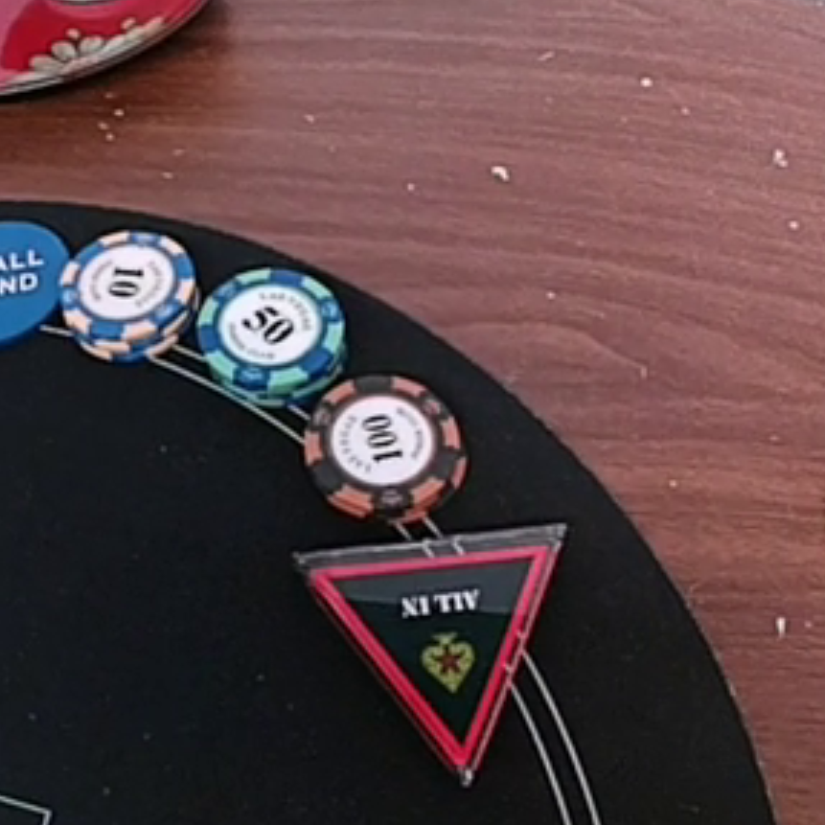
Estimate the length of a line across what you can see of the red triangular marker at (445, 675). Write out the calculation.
Actual size ≈ 5.9 cm
Endpoints: (430, 541), (458, 778)
Size in the image = √((458 − 430)² + (778 − 541)²) = 239 px
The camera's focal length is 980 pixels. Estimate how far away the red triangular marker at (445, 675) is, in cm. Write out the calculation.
Distance = focal length × actual size / size in the image = 980 × 5.9 / 239 = 24.2 cm
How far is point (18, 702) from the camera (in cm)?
23.0
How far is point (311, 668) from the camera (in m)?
0.232
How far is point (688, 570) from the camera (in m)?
0.243
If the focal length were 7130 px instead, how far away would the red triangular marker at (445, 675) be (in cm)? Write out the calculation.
Distance = focal length × actual size / size in the image = 7130 × 5.9 / 239 = 176.0 cm
